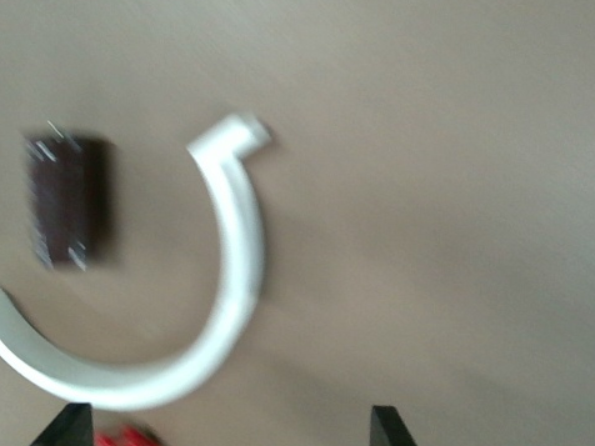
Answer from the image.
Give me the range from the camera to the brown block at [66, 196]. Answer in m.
approx. 0.213 m
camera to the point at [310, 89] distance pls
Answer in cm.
approx. 20.7 cm
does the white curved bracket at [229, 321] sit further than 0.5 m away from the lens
no
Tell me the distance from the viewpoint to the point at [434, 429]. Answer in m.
approx. 0.231 m
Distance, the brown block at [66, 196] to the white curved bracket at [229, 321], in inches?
approx. 3.7 in
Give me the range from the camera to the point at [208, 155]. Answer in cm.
approx. 19.6 cm
